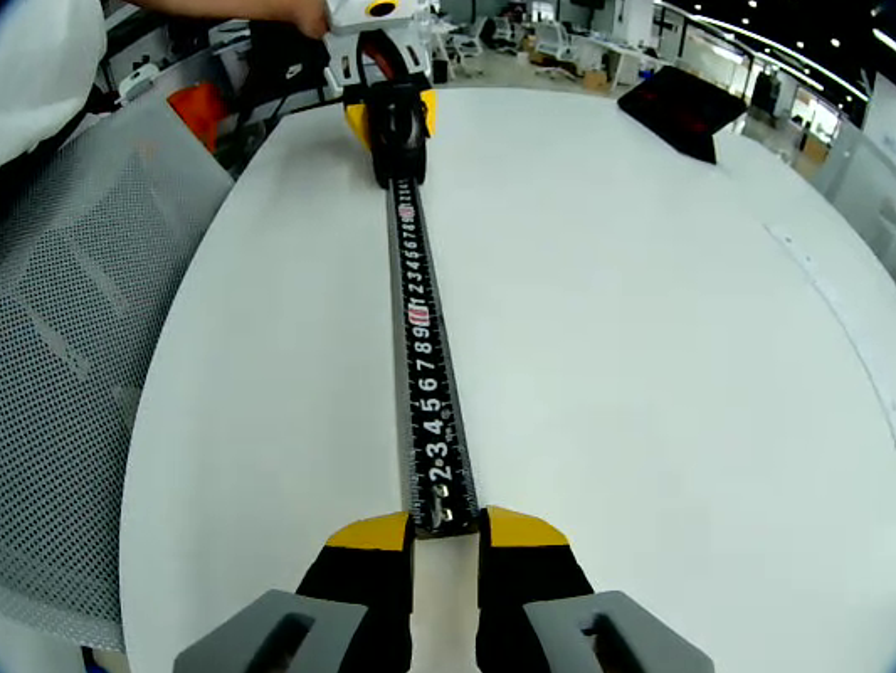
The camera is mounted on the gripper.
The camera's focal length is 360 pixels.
* **the long ruler at (444, 507) camera depth:** 10.9 cm
* **the long ruler at (444, 507) aperture needed:** 2.3 cm
